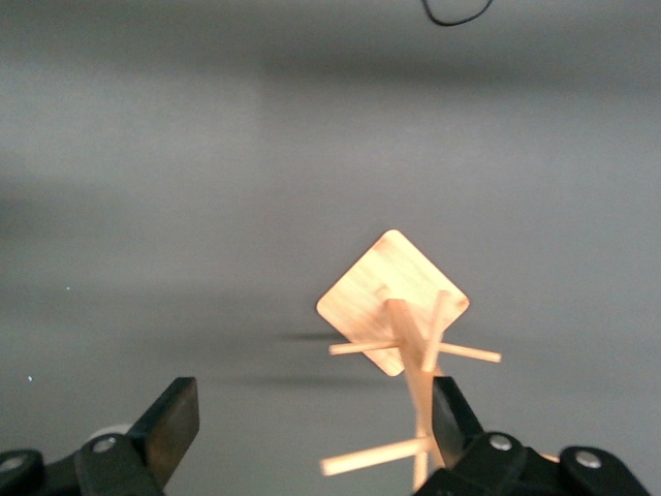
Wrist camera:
At which pixel can you see a peg rack, and how far away, in cm? If it isn't there, say "absent".
column 398, row 310, 52.3 cm
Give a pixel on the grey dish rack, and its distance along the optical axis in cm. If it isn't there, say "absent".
absent
Give the depth of the surface at column 540, row 268 relative to the camera.
57.1 cm
